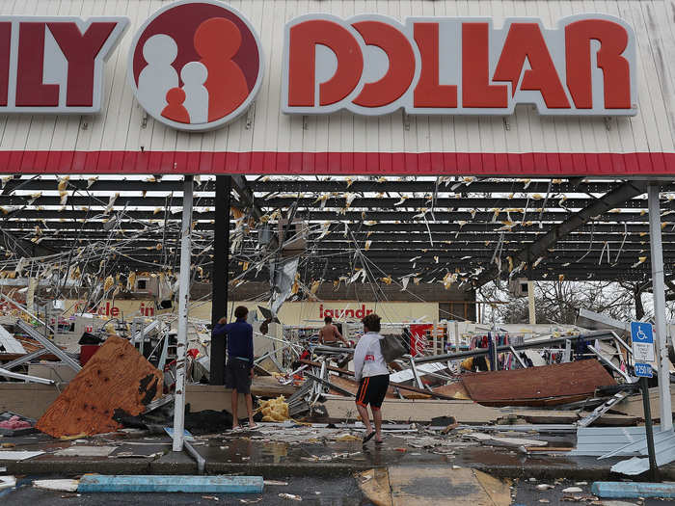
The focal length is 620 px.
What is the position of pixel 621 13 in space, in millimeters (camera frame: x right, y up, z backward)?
(4055, 3415, -8844)

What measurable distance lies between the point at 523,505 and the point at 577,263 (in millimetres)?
22595

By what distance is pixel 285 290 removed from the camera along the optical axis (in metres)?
12.4

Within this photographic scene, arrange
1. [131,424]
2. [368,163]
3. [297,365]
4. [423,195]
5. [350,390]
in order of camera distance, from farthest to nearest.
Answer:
[297,365]
[423,195]
[350,390]
[131,424]
[368,163]

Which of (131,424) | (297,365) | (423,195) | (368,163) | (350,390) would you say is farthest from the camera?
(297,365)

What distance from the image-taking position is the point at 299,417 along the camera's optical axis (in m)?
11.5

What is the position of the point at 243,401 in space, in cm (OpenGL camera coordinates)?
(-167, -264, -1102)

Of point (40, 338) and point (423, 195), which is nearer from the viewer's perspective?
point (40, 338)

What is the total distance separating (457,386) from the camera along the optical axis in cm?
1238

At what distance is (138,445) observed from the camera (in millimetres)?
8531

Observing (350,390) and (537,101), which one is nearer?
(537,101)

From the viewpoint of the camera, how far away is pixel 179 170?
812cm

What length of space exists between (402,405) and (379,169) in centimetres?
511

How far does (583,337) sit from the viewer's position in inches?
513

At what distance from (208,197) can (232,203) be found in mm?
2565

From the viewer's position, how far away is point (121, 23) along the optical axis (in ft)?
27.5

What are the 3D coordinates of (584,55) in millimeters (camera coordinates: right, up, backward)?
(3323, 2656, -8320)

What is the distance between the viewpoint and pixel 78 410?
9.94m

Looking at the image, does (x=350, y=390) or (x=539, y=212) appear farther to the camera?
(x=539, y=212)

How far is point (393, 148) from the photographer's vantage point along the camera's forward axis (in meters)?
8.30

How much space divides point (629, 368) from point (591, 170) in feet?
22.8

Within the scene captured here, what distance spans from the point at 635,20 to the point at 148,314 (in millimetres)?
24288

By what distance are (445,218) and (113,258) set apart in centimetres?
1215
